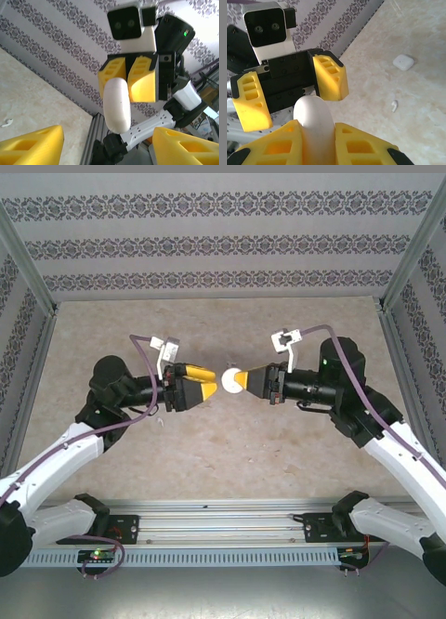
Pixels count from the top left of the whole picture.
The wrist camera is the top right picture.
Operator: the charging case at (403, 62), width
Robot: About 54 millimeters across.
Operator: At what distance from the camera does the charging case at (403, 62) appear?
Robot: Estimated at 481 millimeters.
